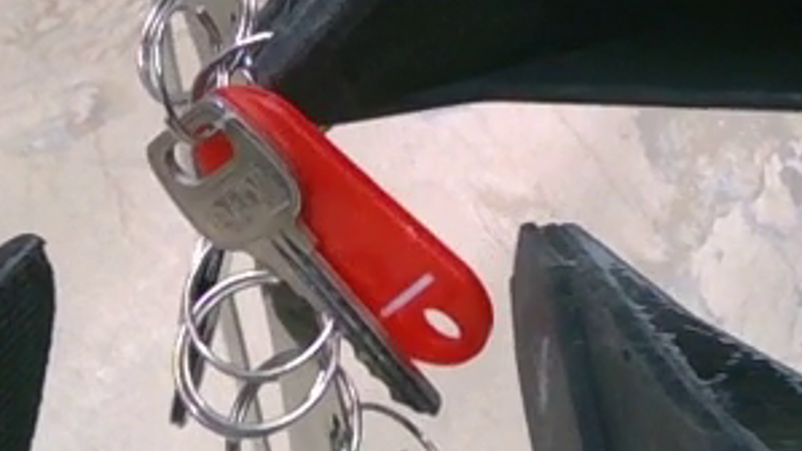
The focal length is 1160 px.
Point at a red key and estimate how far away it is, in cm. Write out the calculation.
Position in the image: (403, 272)
Endpoints: (216, 91), (476, 352)
Span in the image = sqrt((476 - 216)^2 + (352 - 91)^2) = 368 px
Actual span ≈ 4.8 cm
Distance from the camera = focal length * actual span / span in the image = 1160 * 4.8 / 368 = 15.1 cm
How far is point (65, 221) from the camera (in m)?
0.45
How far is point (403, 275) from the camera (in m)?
0.15
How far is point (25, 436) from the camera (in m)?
0.14
